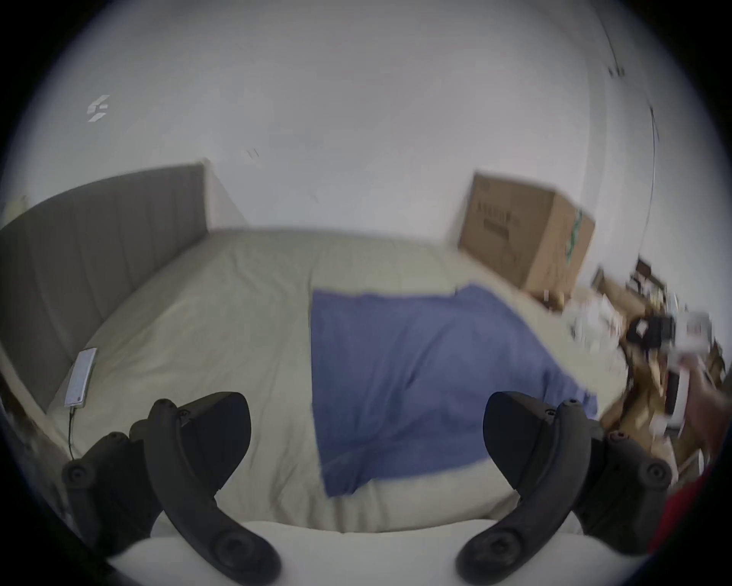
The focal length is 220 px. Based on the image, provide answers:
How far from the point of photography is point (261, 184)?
0.928 metres

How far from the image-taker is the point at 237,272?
59.6cm

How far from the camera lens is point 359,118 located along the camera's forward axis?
84.6 cm

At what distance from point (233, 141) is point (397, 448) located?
51.54 inches

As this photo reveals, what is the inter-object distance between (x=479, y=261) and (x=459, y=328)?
0.774 metres

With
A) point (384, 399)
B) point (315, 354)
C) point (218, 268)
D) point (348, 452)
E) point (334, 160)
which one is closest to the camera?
point (348, 452)

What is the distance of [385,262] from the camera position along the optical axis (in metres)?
0.840

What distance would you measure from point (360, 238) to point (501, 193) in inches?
31.58

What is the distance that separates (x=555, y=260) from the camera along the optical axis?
772 mm

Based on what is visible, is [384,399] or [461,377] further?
[461,377]

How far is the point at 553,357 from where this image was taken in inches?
18.56

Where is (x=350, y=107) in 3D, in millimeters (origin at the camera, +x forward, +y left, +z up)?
(808, 76, 918)

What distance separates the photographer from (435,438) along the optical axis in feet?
0.890

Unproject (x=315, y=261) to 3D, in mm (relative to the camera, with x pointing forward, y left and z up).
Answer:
(747, 181, 116)

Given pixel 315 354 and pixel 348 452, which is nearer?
pixel 348 452

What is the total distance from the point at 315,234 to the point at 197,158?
0.795 meters

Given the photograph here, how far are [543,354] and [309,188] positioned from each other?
119.3 centimetres

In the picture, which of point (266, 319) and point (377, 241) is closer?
point (266, 319)

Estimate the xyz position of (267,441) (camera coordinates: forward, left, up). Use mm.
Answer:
(229, 133, -198)

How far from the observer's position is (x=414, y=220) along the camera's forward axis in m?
1.196

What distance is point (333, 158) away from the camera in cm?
94.2

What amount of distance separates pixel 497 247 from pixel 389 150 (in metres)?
0.759

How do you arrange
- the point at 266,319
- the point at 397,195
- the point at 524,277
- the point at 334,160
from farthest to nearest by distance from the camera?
the point at 397,195, the point at 334,160, the point at 524,277, the point at 266,319
